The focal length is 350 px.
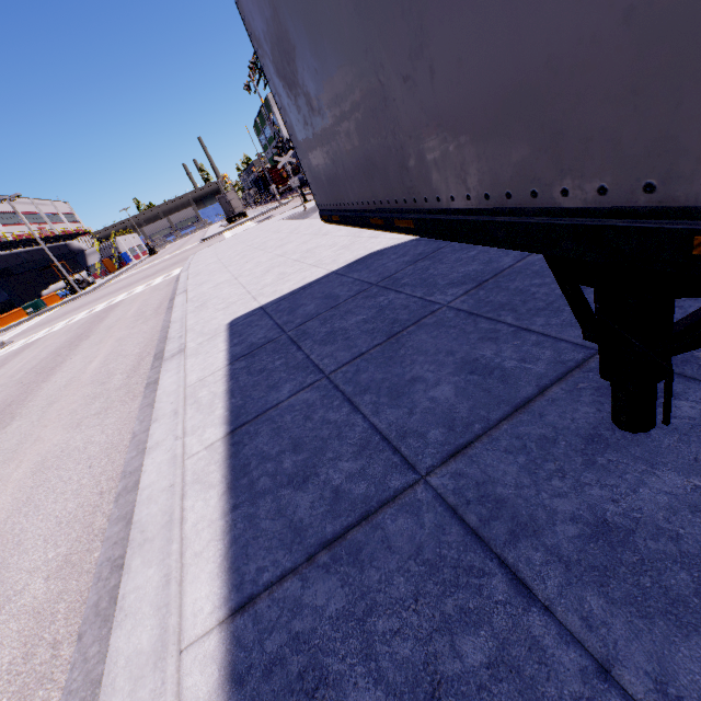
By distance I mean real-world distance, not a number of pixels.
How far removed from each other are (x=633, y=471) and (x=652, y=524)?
218mm

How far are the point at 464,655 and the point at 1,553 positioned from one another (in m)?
3.86

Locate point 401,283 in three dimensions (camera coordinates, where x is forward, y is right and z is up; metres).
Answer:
(4.05, 0.59, 0.78)

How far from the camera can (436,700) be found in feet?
3.40

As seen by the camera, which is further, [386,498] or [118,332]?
[118,332]

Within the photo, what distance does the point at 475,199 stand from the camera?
4.74 feet

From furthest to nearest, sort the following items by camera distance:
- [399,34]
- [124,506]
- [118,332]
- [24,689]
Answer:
[118,332] > [124,506] > [24,689] > [399,34]

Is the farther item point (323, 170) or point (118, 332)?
point (118, 332)

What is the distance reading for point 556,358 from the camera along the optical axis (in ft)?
6.75

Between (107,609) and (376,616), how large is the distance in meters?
1.70

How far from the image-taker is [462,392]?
2.11 meters

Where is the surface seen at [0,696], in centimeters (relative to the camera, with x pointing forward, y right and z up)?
(186, -186, -184)

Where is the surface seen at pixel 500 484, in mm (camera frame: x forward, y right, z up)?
(1530, 653, -586)

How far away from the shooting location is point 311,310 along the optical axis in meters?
4.42

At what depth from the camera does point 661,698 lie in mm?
888

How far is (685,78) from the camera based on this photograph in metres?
0.69

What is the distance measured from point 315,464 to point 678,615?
156 centimetres

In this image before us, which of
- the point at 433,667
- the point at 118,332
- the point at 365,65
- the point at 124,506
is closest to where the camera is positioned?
the point at 433,667

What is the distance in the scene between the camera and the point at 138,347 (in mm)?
7375

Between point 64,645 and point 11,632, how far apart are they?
0.57 m

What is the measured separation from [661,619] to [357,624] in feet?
3.07

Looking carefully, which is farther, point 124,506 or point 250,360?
point 250,360

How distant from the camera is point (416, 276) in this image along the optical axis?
13.3ft
